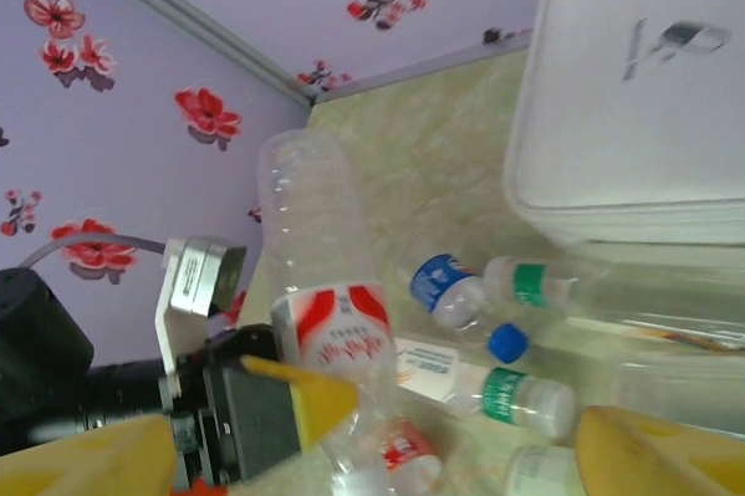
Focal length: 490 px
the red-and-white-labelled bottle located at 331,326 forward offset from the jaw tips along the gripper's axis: 15.7 centimetres
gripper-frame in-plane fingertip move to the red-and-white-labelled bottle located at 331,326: left by 2.1 centimetres; down by 8.2 centimetres
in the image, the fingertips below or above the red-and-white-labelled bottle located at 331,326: below
